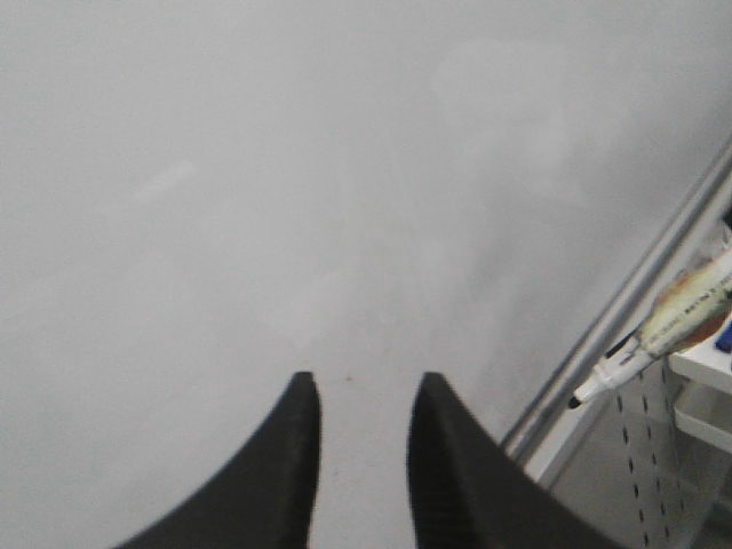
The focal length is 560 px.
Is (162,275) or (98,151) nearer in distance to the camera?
(98,151)

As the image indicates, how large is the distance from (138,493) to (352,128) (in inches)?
6.34

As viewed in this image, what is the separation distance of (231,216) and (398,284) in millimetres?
96

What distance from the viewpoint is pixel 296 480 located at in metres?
0.11

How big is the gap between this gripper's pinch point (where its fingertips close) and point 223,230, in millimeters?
112

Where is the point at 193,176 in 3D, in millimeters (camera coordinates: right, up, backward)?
(-60, 26, -195)

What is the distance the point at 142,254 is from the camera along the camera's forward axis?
18.9 centimetres

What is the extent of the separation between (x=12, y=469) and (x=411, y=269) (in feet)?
0.57

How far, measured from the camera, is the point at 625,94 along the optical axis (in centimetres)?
38.2

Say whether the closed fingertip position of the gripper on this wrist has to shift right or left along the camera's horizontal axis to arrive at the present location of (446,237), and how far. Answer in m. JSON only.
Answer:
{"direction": "right", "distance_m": 0.041}

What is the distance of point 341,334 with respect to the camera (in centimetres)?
25.4

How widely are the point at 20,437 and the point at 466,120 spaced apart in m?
0.23

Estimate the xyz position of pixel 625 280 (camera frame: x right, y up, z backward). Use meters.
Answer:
(0.198, -0.022, -0.436)

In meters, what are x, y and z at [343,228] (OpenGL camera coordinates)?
(-0.010, 0.010, -0.243)

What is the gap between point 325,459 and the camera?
26.2cm

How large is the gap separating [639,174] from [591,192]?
6.8 centimetres

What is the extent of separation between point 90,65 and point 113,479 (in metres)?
0.14

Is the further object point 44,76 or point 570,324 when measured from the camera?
point 570,324

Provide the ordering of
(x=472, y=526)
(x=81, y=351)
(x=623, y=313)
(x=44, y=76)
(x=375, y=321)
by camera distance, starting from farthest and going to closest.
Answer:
(x=623, y=313) > (x=375, y=321) > (x=81, y=351) > (x=44, y=76) > (x=472, y=526)

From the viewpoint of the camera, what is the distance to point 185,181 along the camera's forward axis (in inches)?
7.62

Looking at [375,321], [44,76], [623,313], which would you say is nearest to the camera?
[44,76]

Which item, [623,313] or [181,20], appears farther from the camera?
[623,313]

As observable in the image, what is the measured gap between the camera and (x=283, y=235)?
224 millimetres

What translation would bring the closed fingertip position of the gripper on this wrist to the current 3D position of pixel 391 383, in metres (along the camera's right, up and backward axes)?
(0.013, -0.033, -0.165)

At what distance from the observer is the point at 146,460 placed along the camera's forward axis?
0.669ft

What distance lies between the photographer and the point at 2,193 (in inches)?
6.29

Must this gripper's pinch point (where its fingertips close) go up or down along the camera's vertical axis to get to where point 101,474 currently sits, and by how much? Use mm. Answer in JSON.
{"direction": "down", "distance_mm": 43}
